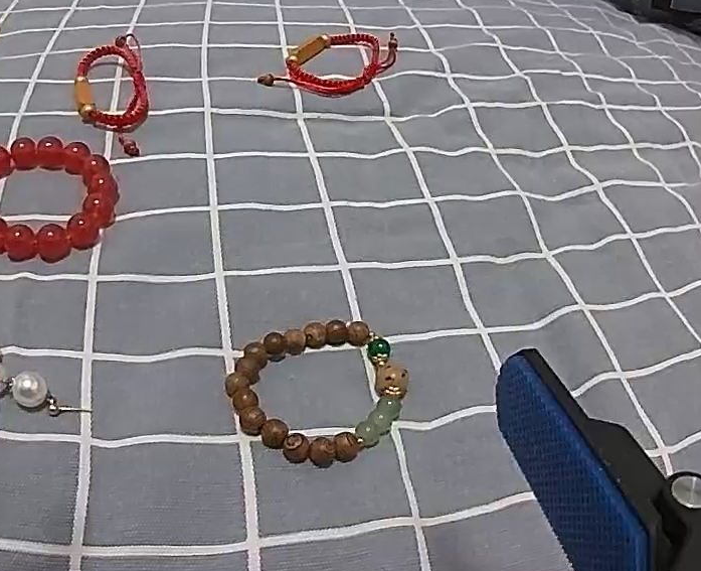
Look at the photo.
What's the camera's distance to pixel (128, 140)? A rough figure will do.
278 millimeters
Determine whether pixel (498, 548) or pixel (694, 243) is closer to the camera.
Pixel (498, 548)
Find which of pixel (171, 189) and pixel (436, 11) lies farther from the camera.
Pixel (436, 11)
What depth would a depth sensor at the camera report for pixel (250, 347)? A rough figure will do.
211 millimeters
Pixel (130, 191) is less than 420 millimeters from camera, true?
Yes
